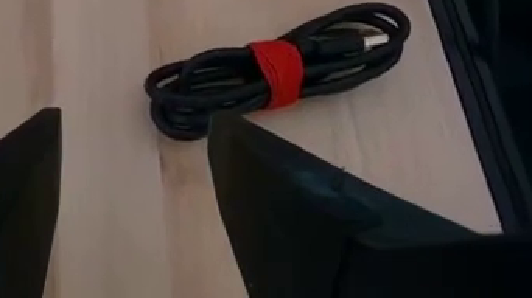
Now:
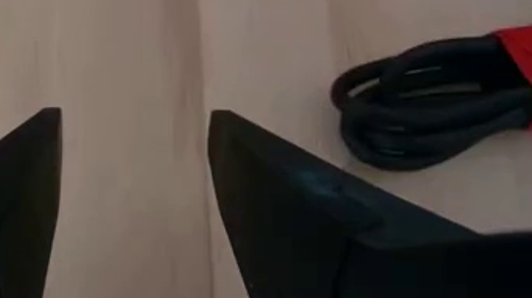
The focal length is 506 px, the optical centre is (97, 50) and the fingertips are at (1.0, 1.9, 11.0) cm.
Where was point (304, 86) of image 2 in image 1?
[127, 80]
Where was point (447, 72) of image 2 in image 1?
[220, 71]
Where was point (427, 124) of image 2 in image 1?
[205, 107]
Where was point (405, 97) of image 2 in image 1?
[194, 88]
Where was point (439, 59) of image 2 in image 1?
[216, 62]
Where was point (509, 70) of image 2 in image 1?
[256, 70]
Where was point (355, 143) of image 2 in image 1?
[160, 122]
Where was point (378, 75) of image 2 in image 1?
[178, 72]
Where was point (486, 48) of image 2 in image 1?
[243, 55]
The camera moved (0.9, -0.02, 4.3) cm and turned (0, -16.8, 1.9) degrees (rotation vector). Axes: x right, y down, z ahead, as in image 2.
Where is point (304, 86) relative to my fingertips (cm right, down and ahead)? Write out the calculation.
Same point in image 1: (127, 80)
Lens distortion: small
With the camera's turn undone = (127, 80) rotated by (0, 16.8, -1.9) degrees = (284, 78)
Disparity in x = 284 - 304 = -20 px
Pixels from centre = 284 - 97 = 187 px
Depth = (focal length * move right - pixels from centre * move ahead) / disparity = (506 * 0.9 - 187 * 4.3) / (-20) = (455.4 - 804.1) / (-20) = -348.7 / (-20) = 17.4 cm
Right of the camera = (x - centre x) * depth / focal length = (304 - 97) * 17.4 / 506 = 7.1 cm
Down from the camera = (y - centre y) * depth / focal length = (86 - 50) * 17.4 / 506 = 1.2 cm
Offset = (right, down, depth) - fingertips = (7.1, 1.2, 17.4) - (1.0, 1.9, 11.0) = (6.1, -0.7, 6.4) cm
Between the fingers? no
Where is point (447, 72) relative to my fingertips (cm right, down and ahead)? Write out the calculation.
Same point in image 1: (220, 71)
Lens distortion: too large to triangulate
Estimated depth: about 15.4 cm
Right of the camera: about 10.8 cm
Down from the camera: about 0.7 cm
Offset = (right, down, depth) - fingertips = (10.8, 0.7, 15.4) - (1.0, 1.9, 11.0) = (9.8, -1.2, 4.4) cm
Between the fingers? no
